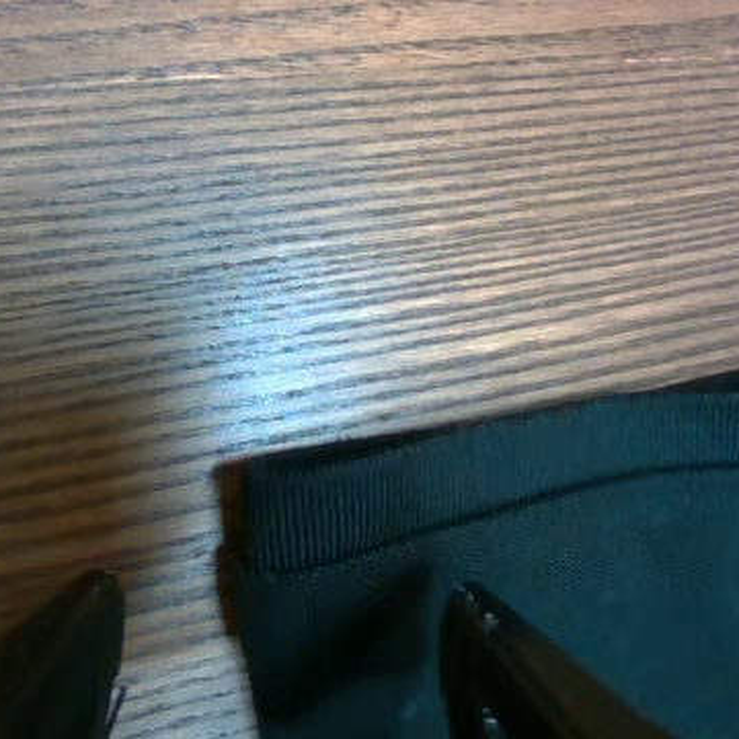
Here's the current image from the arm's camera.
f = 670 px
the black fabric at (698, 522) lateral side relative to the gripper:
right
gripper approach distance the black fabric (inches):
1.3
